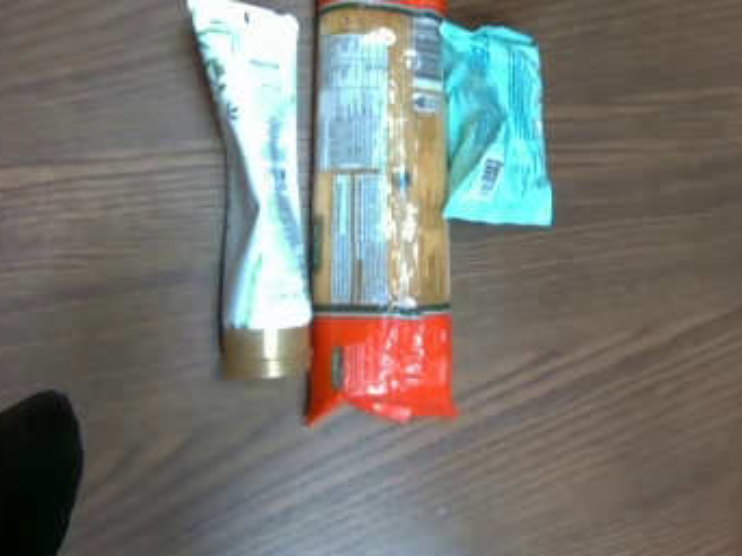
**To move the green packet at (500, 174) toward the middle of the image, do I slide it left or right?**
Left

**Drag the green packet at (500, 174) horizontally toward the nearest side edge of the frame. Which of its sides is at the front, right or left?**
Right

